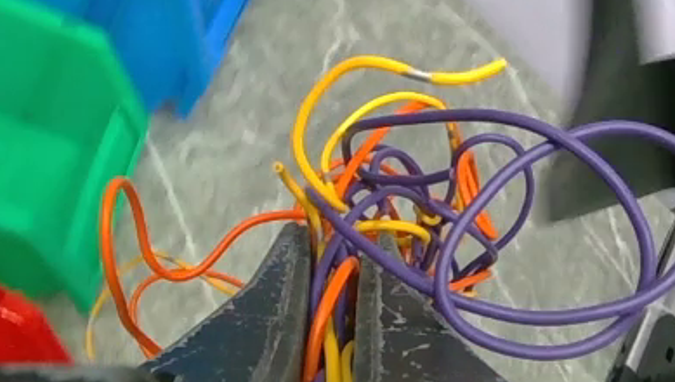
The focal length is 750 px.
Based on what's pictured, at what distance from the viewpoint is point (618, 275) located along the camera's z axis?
2.031 feet

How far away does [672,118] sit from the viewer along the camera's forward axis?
10.58 inches

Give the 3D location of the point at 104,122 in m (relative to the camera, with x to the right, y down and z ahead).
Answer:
(-0.124, -0.037, 0.408)

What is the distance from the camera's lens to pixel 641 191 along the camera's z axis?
0.27m

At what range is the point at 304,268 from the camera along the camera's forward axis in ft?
0.39

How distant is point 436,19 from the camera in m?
0.69

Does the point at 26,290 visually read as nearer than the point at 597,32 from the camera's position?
No

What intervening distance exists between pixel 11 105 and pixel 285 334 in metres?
0.36

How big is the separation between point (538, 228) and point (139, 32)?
13.79 inches

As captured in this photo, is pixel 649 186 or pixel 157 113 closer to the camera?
pixel 649 186

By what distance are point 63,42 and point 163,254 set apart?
0.12 metres

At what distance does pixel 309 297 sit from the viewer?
4.21 inches

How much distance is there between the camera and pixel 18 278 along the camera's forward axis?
1.087 ft

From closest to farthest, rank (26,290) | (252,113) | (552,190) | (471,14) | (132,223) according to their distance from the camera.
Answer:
(552,190), (26,290), (132,223), (252,113), (471,14)

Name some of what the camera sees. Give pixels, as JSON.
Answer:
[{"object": "cables", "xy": [549, 238]}]

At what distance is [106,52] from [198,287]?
0.437 ft

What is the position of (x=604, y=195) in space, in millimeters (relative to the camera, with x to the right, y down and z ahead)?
(91, 1, 251)

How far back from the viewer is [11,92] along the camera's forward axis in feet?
1.30
